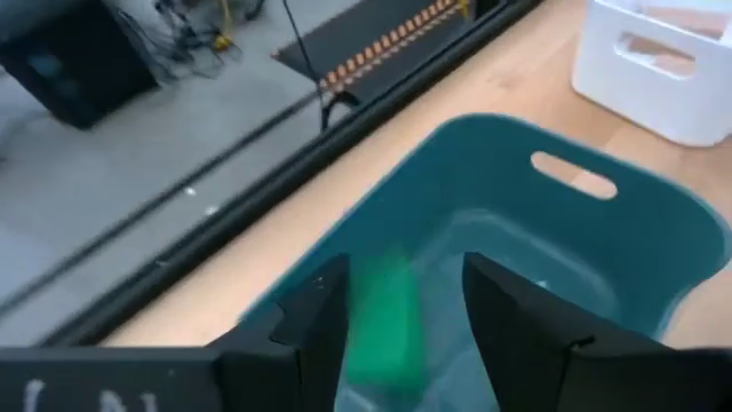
If the hand keeps moving straight where it points, how far until the fingertips are level with the blurred green block at (380, 321)? Give it in inches.
Roughly 3.1 inches.

Is the arm lined up on the blurred green block at (380, 321), give or take 1 inch?
No.

